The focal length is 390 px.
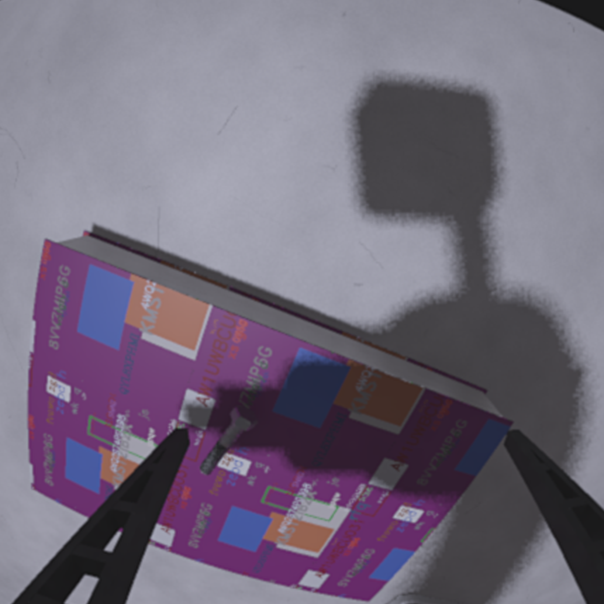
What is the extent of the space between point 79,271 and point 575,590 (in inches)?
15.54

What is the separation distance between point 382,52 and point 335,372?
0.11m

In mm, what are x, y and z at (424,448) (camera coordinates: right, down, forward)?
(44, 52, 128)

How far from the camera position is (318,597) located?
19.1 cm

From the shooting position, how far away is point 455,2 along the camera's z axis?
0.363 ft

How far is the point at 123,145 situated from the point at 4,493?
22.4 cm

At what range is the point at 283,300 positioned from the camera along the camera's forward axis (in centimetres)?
14.3

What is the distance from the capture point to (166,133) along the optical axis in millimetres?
128

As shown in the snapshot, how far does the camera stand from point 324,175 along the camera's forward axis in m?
0.13

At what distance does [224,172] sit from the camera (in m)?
0.13

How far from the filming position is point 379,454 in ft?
0.42

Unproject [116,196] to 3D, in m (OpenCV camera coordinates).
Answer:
(-0.071, -0.041, 0.134)

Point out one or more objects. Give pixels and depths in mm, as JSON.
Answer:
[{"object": "bolt", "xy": [240, 424], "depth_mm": 117}, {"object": "book", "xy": [310, 451], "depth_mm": 128}]

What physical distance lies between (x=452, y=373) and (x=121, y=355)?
126 millimetres

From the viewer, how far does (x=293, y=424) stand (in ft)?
0.41
